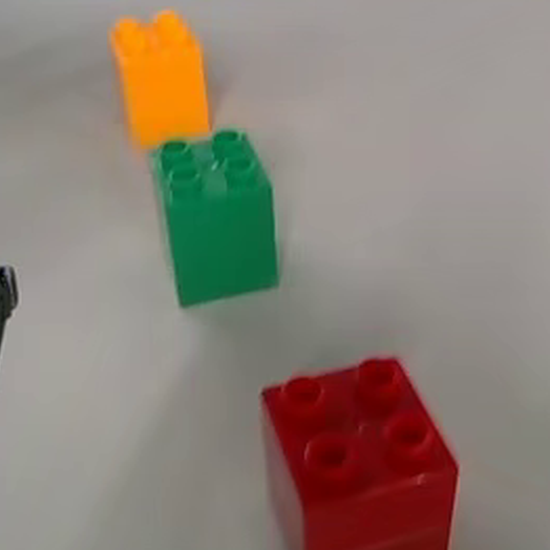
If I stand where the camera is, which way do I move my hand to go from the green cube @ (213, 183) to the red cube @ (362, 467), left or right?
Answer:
right
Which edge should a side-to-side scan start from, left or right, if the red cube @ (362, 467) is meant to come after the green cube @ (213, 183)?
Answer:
left
